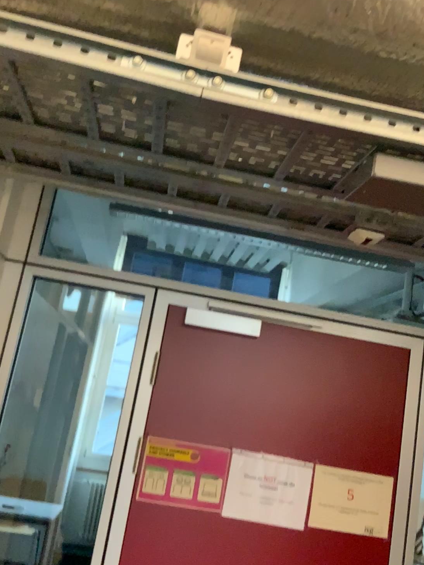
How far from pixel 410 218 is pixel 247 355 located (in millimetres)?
934

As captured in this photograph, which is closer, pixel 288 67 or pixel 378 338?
pixel 288 67

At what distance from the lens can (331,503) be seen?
7.28ft

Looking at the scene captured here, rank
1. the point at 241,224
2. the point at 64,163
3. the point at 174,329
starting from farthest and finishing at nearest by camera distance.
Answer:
the point at 174,329, the point at 241,224, the point at 64,163

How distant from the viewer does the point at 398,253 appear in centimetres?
183

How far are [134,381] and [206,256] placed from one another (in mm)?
1338

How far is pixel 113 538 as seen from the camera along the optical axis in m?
2.10

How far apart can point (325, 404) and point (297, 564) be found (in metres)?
0.56

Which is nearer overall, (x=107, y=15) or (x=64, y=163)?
(x=107, y=15)

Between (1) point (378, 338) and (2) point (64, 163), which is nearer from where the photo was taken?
(2) point (64, 163)

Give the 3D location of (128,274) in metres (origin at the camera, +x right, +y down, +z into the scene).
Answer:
(-0.33, -0.03, 2.44)

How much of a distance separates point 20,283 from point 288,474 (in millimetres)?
1162

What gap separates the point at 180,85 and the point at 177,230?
7.61 feet

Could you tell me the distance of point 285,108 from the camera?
118cm

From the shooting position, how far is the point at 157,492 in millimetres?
2167

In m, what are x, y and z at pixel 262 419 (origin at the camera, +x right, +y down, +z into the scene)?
(0.18, 0.49, 2.25)

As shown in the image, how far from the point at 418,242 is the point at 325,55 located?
679mm

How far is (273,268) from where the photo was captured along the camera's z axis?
11.5ft

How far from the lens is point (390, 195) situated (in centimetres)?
130

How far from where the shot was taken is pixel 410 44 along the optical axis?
1199 millimetres

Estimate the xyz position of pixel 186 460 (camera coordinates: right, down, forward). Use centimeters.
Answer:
(-9, 62, 219)

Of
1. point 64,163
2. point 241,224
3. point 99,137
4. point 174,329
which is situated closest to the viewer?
point 99,137

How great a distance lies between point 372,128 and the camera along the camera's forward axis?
3.86 ft
